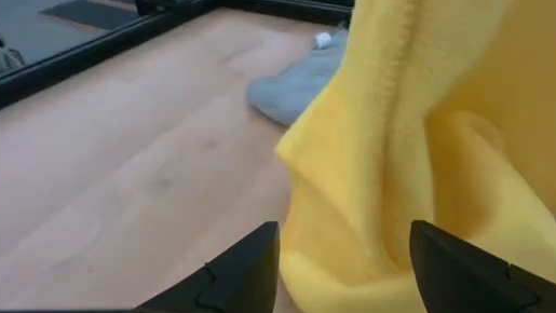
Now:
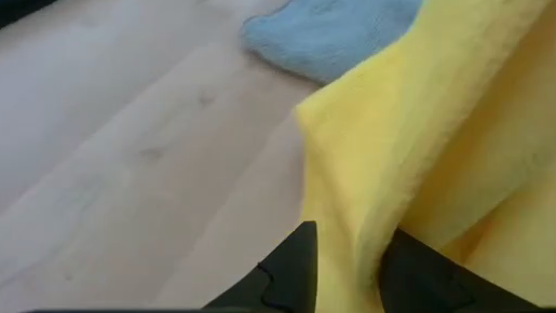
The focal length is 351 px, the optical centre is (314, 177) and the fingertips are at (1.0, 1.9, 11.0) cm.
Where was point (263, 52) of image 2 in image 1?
[260, 107]
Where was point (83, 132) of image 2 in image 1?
[110, 165]
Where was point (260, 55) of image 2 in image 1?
[259, 110]
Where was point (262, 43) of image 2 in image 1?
[258, 100]
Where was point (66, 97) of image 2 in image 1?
[100, 139]
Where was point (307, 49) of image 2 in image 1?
[298, 105]
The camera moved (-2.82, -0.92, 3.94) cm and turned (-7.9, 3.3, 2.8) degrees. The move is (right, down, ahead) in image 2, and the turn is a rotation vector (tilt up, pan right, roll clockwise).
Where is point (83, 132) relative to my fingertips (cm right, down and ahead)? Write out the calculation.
Same point in image 1: (110, 165)
Lens distortion: small
Corrected for the turn = (110, 165) rotated by (7.9, -3.3, -2.8) degrees = (78, 126)
Disparity in y = 126 - 132 = -6 px, too small to triangulate
Estimated depth ≈ 20.2 cm
Right of the camera ≈ -13.5 cm
Down from the camera ≈ -2.7 cm
From the fingertips = (right, down, depth) - fingertips = (-13.5, -2.7, 20.2) - (1.0, 1.9, 11.0) = (-14.5, -4.6, 9.2) cm
Is that point where the fingertips would close? no
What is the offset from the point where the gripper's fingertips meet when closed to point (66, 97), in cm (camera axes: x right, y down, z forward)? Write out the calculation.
Same point in image 1: (100, 139)
Lens distortion: small
Corrected for the turn = (100, 139) rotated by (7.9, -3.3, -2.8) degrees = (63, 98)
Disparity in x = 63 - 66 = -3 px, too small to triangulate
Estimated depth ≈ 22.2 cm
Right of the camera ≈ -16.0 cm
Down from the camera ≈ -5.2 cm
From the fingertips = (right, down, depth) - fingertips = (-16.0, -5.2, 22.2) - (1.0, 1.9, 11.0) = (-17.0, -7.1, 11.2) cm
Is that point where the fingertips would close? no
